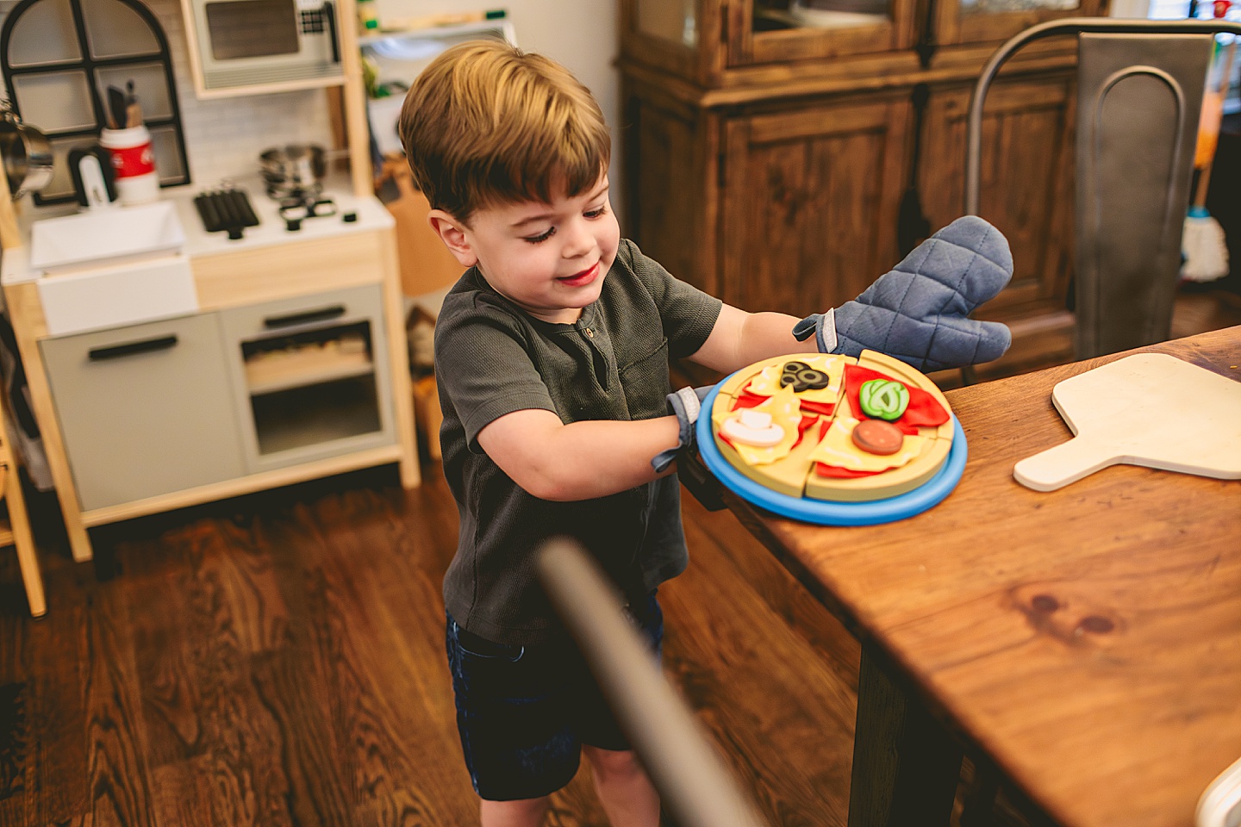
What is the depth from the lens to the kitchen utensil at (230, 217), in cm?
231.1
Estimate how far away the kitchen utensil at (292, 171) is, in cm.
247.1
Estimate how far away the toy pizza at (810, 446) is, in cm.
75.3
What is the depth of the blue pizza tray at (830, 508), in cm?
71.4
